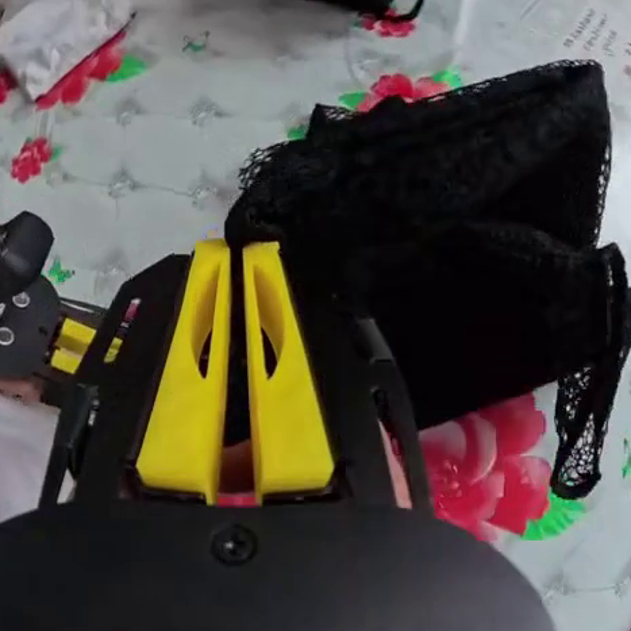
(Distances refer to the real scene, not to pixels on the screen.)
Determine the distance from point <503, 65> to point <527, 410>. Tell me briefly.
Answer: Looks like 0.433 m.
depth of point <380, 53>
Tell me briefly.
Answer: Maybe 0.440 m.
Give the depth of point <527, 410> relative to the camera. Tell me briefly.
Answer: It's roughly 0.357 m from the lens.
Compute the depth of point <69, 88> in camera coordinates. Tell me briefly.
Answer: Approximately 0.450 m.
what depth is point <292, 97> at
Tell me briefly.
Answer: Approximately 0.430 m.
In three-dimensional space, how far apart are point <292, 97> and point <3, 154>? Tell me briefly.
Answer: Estimated: 0.471 m.
